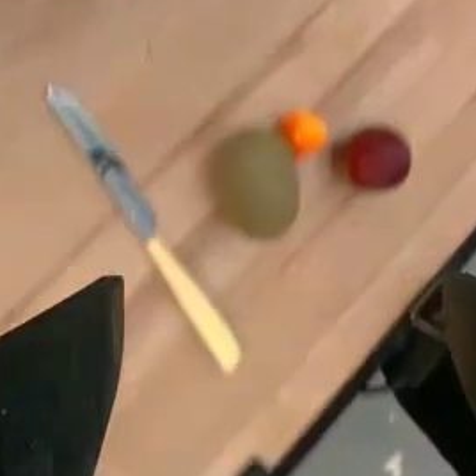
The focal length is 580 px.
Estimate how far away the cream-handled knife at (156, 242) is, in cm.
37.3
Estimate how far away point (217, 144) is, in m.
0.375
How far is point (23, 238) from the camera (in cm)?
33.2
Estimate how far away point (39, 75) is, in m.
0.324
